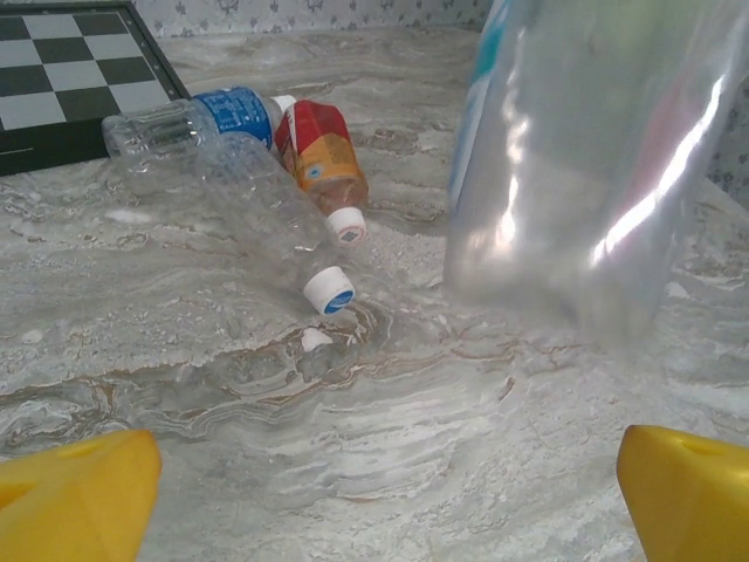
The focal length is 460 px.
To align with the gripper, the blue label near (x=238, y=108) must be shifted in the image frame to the right.
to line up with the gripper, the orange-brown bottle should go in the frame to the right.
